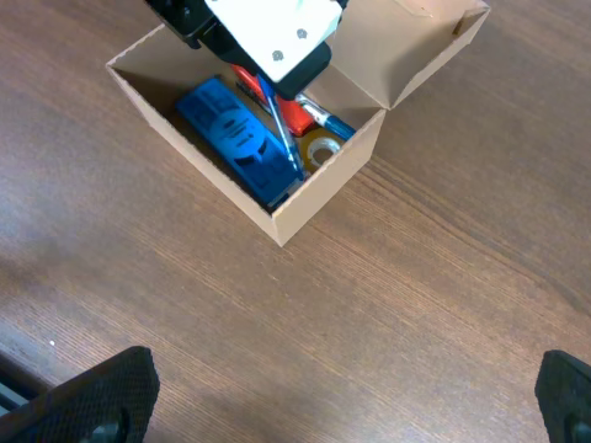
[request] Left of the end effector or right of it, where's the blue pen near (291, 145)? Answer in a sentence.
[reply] From the hand's current position, the blue pen near (291, 145) is to the left.
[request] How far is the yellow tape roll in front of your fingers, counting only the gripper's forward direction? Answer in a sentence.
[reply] Looking down the gripper's axis, the fingertips are behind the yellow tape roll by 0.340 m.
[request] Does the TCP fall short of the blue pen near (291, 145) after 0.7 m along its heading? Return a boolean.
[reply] false
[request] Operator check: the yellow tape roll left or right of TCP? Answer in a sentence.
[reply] To reach the yellow tape roll, the hand has to go left.
